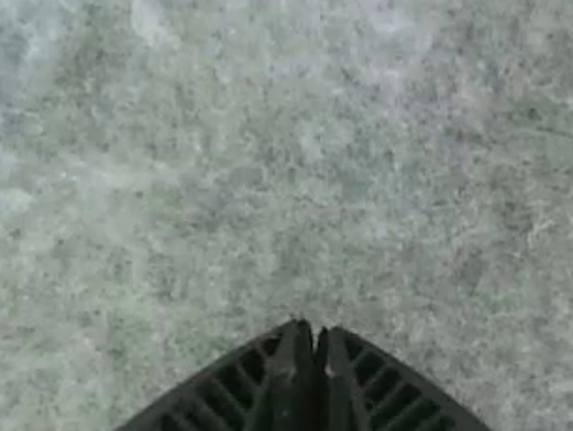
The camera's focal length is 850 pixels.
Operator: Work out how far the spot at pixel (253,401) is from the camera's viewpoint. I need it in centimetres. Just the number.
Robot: 11.1
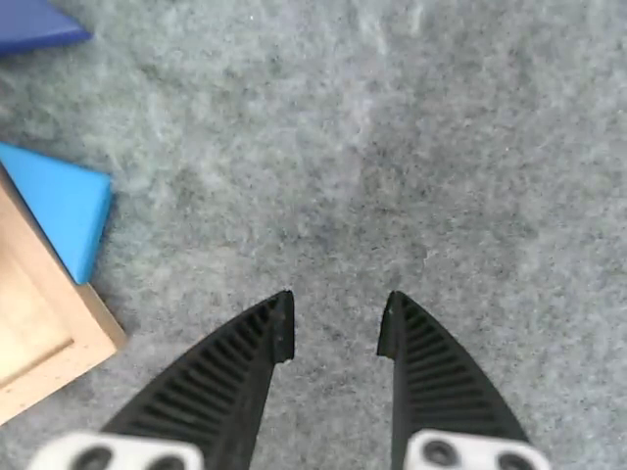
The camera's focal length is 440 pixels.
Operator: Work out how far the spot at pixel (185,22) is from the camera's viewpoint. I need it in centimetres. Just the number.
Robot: 13.6
